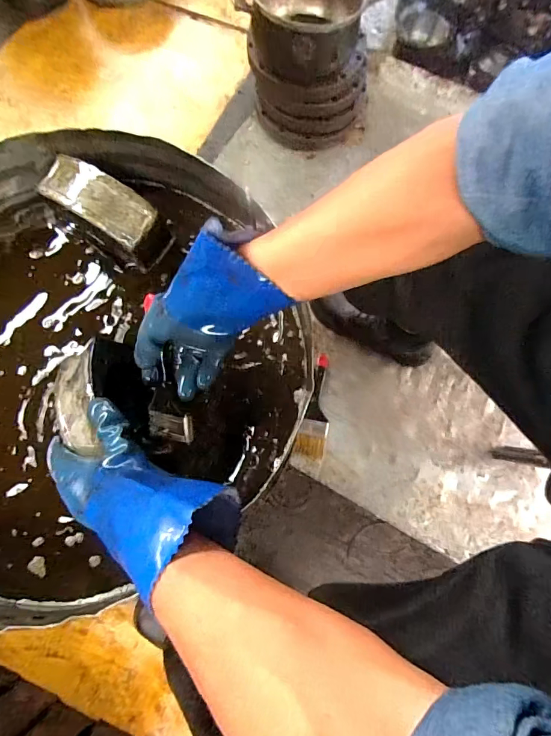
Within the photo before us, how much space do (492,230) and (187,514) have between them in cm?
28.9

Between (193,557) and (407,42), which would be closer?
(193,557)

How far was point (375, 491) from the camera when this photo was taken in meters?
0.770

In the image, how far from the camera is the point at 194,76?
116.2cm

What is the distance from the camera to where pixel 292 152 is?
1.032m

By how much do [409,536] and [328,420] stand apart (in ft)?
0.843

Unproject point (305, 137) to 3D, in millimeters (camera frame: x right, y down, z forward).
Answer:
(75, -571, 1009)

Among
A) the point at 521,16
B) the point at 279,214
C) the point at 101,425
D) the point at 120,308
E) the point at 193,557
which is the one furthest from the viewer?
the point at 521,16

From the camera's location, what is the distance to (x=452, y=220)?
0.962 feet

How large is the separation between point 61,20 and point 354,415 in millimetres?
1550

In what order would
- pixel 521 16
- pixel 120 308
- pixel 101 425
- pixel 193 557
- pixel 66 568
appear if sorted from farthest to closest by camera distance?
pixel 521 16 → pixel 120 308 → pixel 66 568 → pixel 101 425 → pixel 193 557

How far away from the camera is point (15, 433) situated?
516 mm

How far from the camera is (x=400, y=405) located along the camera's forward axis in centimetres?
82.9

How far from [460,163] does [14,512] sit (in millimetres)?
571

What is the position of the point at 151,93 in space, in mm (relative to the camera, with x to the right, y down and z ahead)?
(-344, -760, 1125)

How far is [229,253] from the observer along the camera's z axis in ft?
1.142

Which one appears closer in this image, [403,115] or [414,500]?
[414,500]

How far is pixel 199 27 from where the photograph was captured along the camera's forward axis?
1205 mm

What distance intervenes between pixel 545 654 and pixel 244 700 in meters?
0.217

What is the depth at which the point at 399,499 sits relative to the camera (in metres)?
0.769

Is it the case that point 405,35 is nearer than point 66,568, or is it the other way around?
point 66,568

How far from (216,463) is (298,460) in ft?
1.017

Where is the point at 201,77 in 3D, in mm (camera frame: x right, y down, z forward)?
(-212, -833, 1167)
